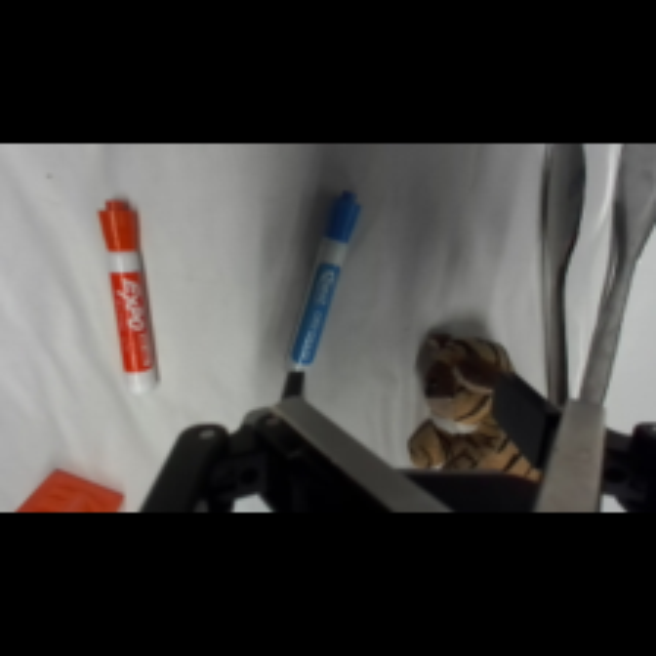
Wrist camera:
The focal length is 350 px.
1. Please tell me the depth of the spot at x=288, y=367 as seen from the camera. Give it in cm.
25.6 centimeters
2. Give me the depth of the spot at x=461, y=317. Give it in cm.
25.5 centimeters
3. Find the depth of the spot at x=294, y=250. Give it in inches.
9.1 inches
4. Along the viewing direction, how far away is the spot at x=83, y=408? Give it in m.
0.252 meters
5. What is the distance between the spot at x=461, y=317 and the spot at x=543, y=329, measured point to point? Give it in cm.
6.5 centimeters
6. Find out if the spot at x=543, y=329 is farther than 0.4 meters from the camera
No
